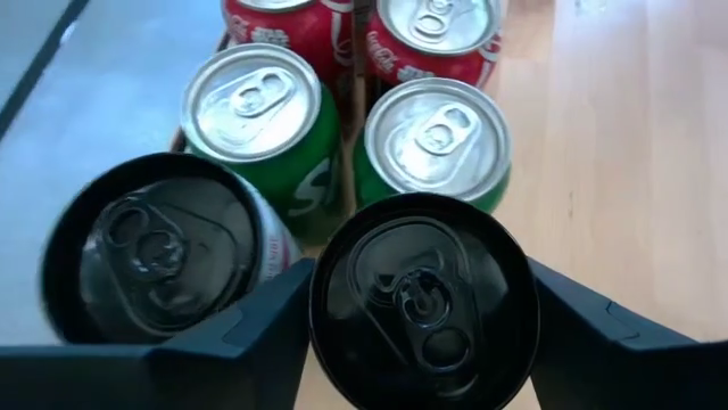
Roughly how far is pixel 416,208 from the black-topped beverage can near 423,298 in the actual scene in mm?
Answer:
23
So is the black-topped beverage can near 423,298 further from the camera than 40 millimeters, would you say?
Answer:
yes
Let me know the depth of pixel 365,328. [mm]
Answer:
85
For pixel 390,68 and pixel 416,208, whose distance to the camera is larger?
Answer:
pixel 390,68
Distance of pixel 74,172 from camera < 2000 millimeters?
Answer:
yes
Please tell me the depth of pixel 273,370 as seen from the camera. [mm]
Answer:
75
